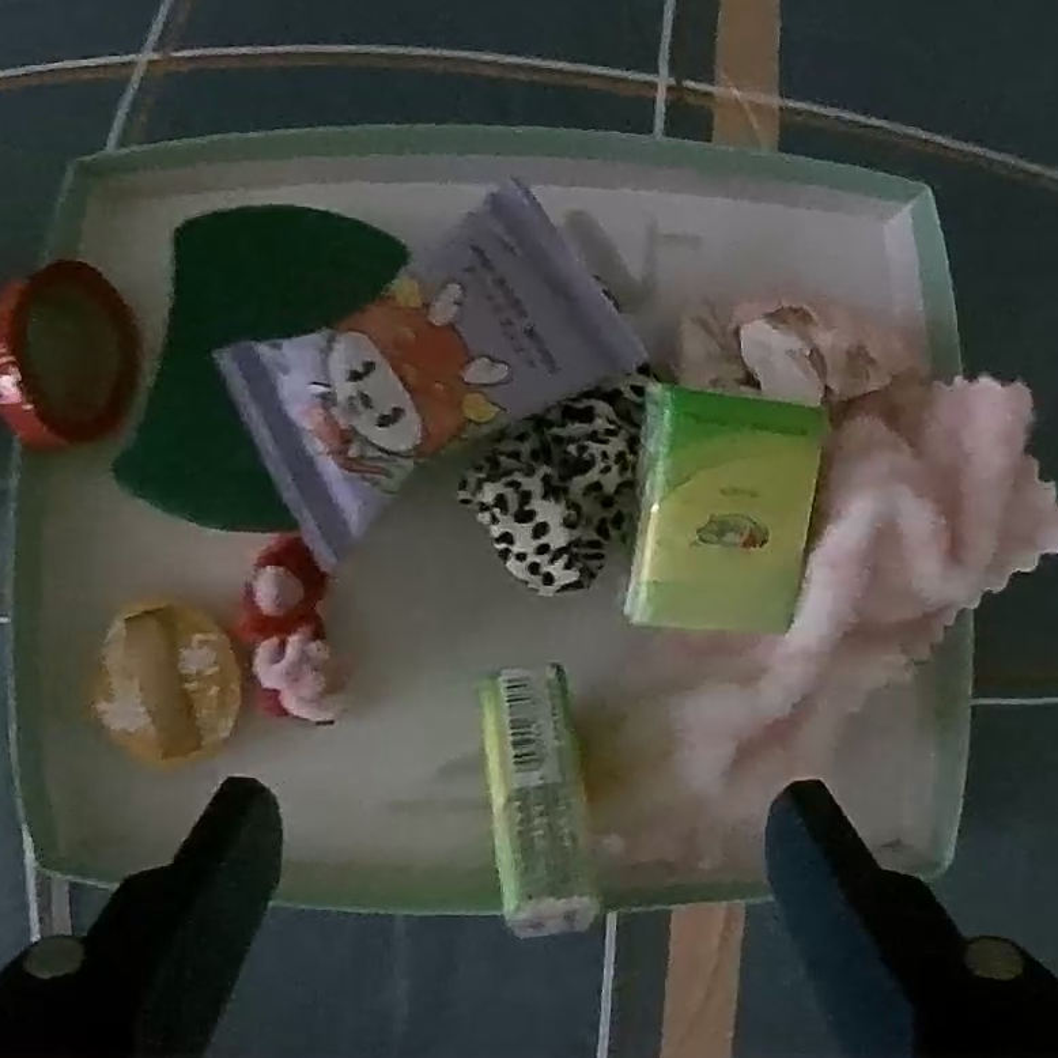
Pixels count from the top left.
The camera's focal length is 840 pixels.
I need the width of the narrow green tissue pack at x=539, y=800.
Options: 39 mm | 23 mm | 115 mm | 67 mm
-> 23 mm
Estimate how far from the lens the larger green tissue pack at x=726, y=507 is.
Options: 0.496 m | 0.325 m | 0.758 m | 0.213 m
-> 0.213 m
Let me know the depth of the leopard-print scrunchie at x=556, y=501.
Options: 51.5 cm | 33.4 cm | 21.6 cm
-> 21.6 cm
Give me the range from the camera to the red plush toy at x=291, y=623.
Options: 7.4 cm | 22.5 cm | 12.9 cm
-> 22.5 cm
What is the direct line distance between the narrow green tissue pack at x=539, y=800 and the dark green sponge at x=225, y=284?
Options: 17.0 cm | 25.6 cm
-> 17.0 cm
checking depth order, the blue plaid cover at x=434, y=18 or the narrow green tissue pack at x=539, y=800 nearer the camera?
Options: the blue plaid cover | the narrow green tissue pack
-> the narrow green tissue pack
